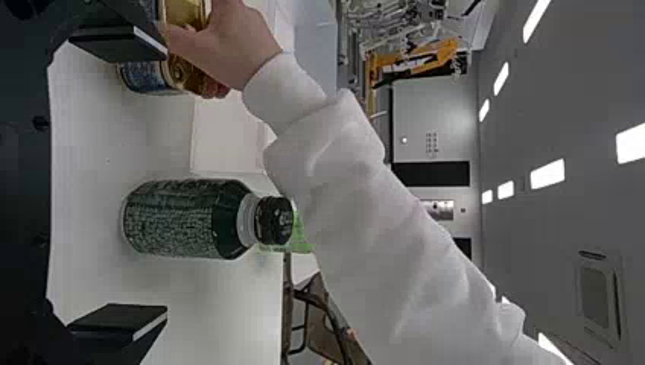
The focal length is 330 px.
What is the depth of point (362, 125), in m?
0.26
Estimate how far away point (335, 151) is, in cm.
24.1
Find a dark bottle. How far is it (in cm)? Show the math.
Location: (189, 218)
Edges: (207, 180), (207, 257)
Span in the image = 257 - 180 = 77 px
Real span ≈ 5.9 cm
Depth = focal length * real span / span in the image = 330 * 5.9 / 77 = 25.3 cm
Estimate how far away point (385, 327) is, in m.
0.24
